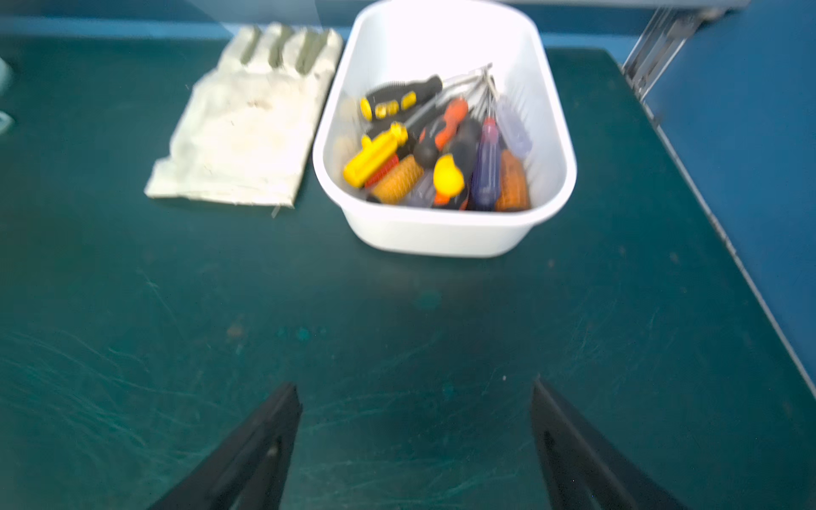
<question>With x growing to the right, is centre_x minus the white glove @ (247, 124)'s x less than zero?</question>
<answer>No</answer>
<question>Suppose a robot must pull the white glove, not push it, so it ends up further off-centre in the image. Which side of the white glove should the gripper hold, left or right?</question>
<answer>Left</answer>
